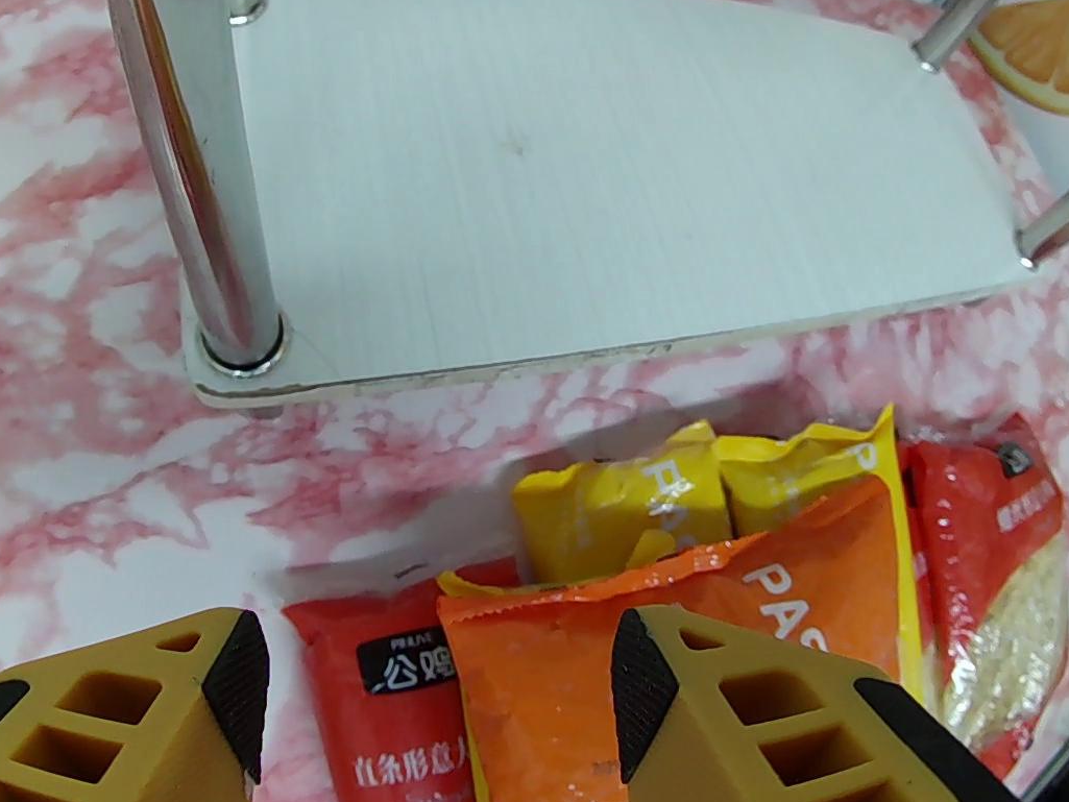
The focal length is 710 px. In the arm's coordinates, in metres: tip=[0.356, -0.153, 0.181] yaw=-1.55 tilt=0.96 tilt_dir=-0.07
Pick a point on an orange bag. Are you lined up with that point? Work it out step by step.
Orange bag: pixel (539, 676)
Spot straight below the gripper: (345, 628)
Offset right in the picture ≈ 0.053 m
Offset up in the picture ≈ -0.016 m
Picture right, in the arm's axes = (cos(yaw), sin(yaw)) = (cos(-1.55), sin(-1.55)) = (0.021, -1.000)
Picture up, in the arm's axes = (-sin(yaw), cos(yaw)) = (1.000, 0.021)
Move = offset right * picture right + offset up * picture up = 0.053 * (0.021, -1.000) + (-0.016) * (1.000, 0.021) = (-0.015, -0.053) m
Target = tip + move = (0.356, -0.153) + (-0.015, -0.053) = (0.341, -0.206) m
Distance to move = sqrt((-0.015)^2 + (-0.053)^2) = 0.055 m
Lined up (within 0.02 m)? 0.055 >= 0.02, so no
